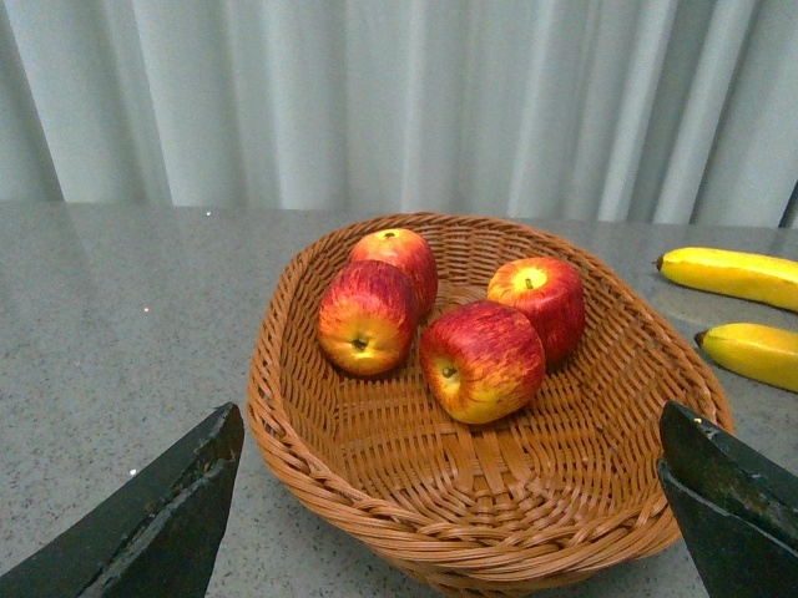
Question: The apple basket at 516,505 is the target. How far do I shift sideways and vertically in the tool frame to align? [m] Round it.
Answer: The alignment correction needed for the apple basket at 516,505 in the tool frame is 0.05 m to the right and 0.14 m down.

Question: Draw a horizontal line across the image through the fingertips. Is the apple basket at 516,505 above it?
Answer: No.

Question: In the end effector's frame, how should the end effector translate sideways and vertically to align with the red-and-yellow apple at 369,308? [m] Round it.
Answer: Move 0.03 m to the left and 0.08 m down.

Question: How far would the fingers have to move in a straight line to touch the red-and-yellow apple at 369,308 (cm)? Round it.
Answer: Around 20 cm, I'd say.

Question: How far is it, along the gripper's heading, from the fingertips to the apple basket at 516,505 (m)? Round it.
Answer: 0.09 m from the fingertips.

